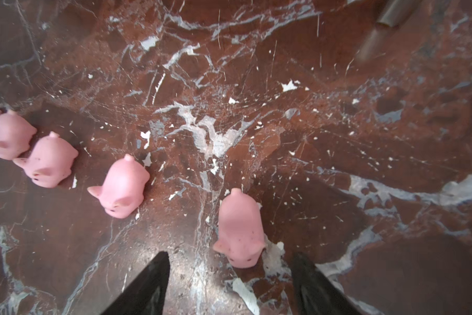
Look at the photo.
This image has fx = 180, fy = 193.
1. Looking from the camera, should the label 'the small pink plastic pig seen at (x=240, y=243) is on the right of the tiny pink plastic pig seen at (x=48, y=164)' be rejected?
no
2. If the robot clears objects from left to right in the image, which does it pick first, the tiny pink plastic pig seen at (x=48, y=164) or the small pink plastic pig seen at (x=240, y=243)?
the tiny pink plastic pig
3. Dragging both straight at the camera, does the small pink plastic pig seen at (x=240, y=243) reach it before the tiny pink plastic pig seen at (x=48, y=164)?
yes
4. If each object's y is its pixel distance from the top edge of the image, which is nearer zero, the small pink plastic pig seen at (x=240, y=243) or the tiny pink plastic pig seen at (x=48, y=164)?
the tiny pink plastic pig
